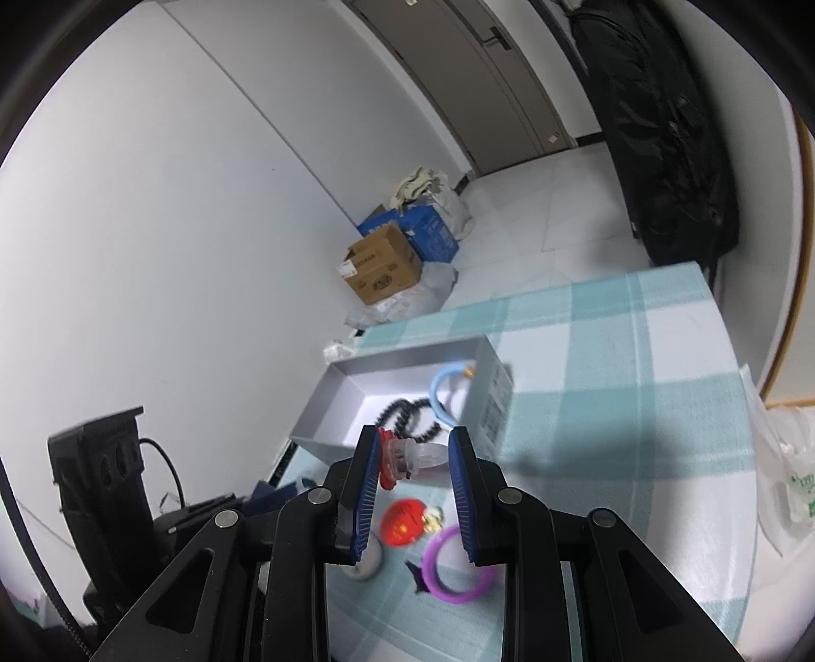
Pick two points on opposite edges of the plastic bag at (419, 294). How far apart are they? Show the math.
Real size ≈ 42.7 cm
Endpoints: (367, 328), (456, 271)
Size in the image = √((456 − 367)² + (328 − 271)²) = 106 px
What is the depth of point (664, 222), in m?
0.297
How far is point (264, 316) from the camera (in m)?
1.008
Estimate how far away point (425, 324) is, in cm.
39.0
